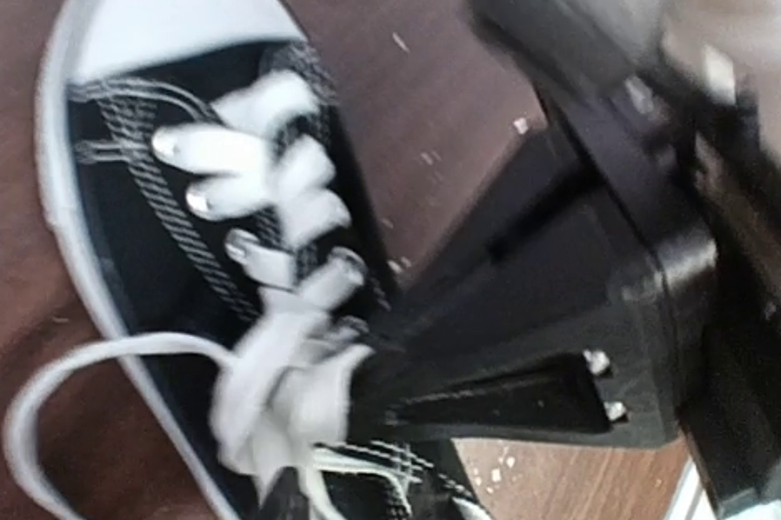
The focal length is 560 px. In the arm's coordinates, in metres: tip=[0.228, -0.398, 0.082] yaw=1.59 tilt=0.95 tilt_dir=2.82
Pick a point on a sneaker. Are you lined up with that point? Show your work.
Sneaker: pixel (208, 209)
Spot straight below the gripper: (317, 486)
Gap right in the picture: about -0.027 m
Gap up in the picture: about 0.068 m
Picture right, in the arm's axes = (cos(yaw), sin(yaw)) = (cos(1.59), sin(1.59)) = (-0.019, 1.000)
Picture up, in the arm's axes = (-sin(yaw), cos(yaw)) = (-1.000, -0.019)
Move = gap right * picture right + gap up * picture up = -0.027 * (-0.019, 1.000) + 0.068 * (-1.000, -0.019) = (-0.067, -0.028) m
Target = tip + move = (0.228, -0.398) + (-0.067, -0.028) = (0.161, -0.426) m
Length of the move = sqrt((-0.067)^2 + (-0.028)^2) = 0.073 m
Lined up (within 0.02 m)? 0.073 >= 0.02, so no
